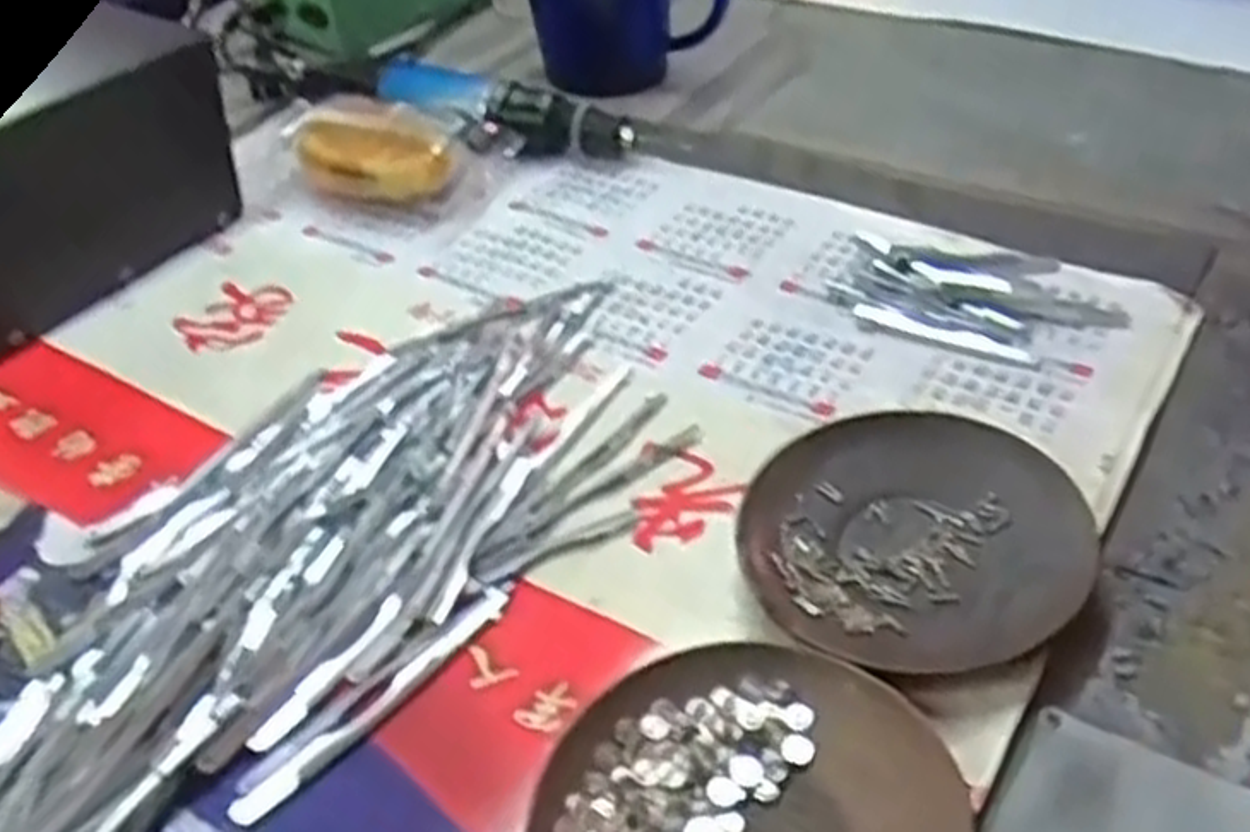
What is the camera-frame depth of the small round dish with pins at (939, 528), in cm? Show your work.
Edges: (736, 547), (1100, 547)
Real span across the line of sight ≈ 12.5 cm
Span in pixels = 1100 − 736 = 364 px
Focal length ≈ 1160 px
Distance from the camera = focal length × real span ÷ span in pixels = 1160 × 12.5 ÷ 364 = 39.8 cm
